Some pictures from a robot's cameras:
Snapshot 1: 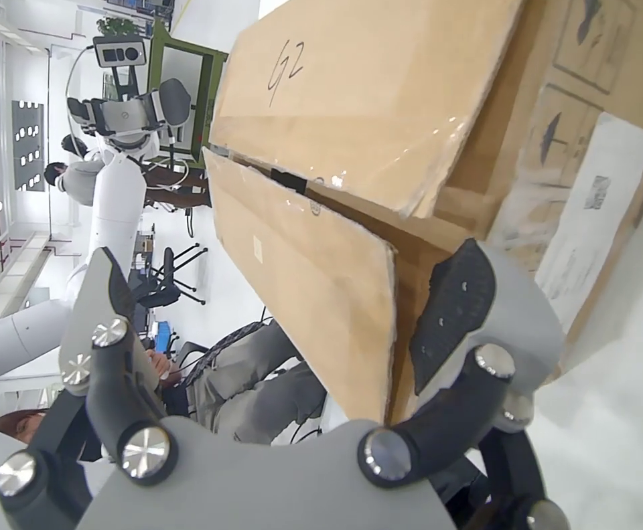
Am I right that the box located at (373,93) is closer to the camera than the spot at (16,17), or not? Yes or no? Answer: Yes
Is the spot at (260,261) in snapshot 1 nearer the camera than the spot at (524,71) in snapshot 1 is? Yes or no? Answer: No
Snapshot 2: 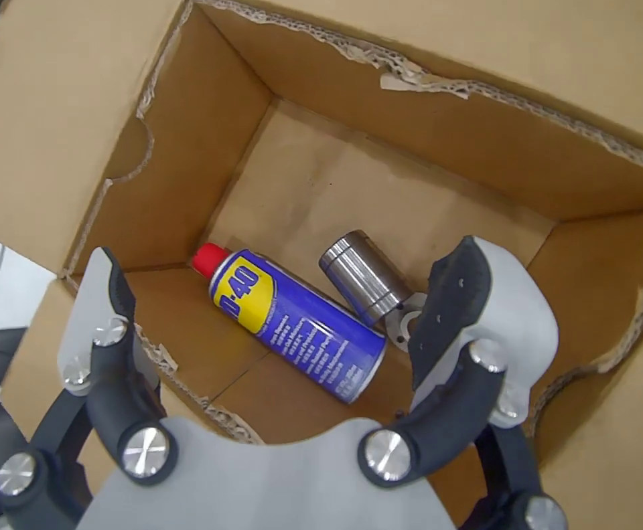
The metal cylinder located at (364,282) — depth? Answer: Its depth is about 0.257 m.
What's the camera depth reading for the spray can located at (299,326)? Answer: It's about 0.266 m away.
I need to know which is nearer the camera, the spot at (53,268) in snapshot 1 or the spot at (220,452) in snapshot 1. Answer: The spot at (220,452) in snapshot 1, by the look of it.
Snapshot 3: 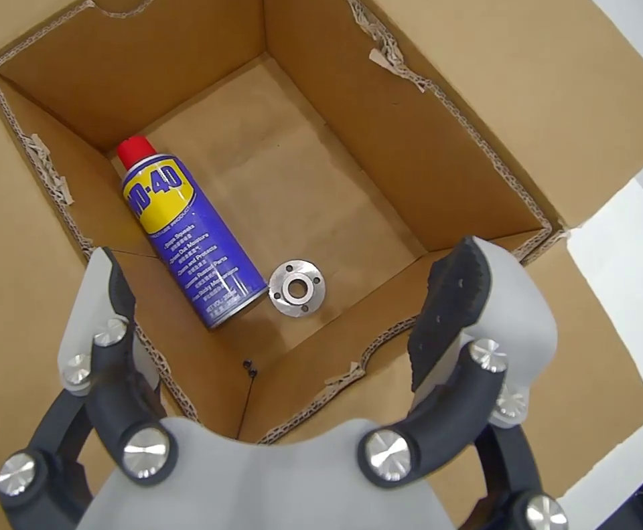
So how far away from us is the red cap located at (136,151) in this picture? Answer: About 0.263 m.
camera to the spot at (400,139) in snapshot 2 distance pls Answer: Approximately 0.269 m.
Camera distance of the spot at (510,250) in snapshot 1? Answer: Its depth is about 0.133 m.
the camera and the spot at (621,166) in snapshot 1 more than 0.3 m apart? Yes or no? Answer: No
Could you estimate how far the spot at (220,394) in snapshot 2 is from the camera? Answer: Approximately 0.207 m.
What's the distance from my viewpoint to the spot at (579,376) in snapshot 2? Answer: Maybe 0.161 m.
